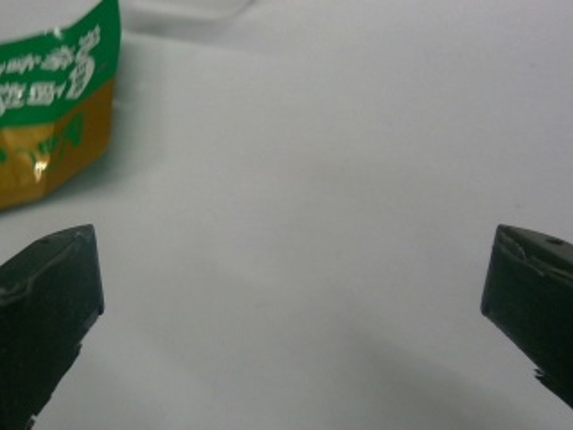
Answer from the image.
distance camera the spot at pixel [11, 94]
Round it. approx. 24 centimetres
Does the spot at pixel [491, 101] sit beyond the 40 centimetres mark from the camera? nope
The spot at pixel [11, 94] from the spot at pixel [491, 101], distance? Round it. approx. 29 centimetres
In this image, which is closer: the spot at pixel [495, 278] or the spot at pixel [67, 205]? the spot at pixel [495, 278]
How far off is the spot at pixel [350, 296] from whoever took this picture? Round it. approx. 15 centimetres
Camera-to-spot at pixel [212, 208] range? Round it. approx. 19 centimetres
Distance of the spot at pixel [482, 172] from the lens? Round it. approx. 18 centimetres
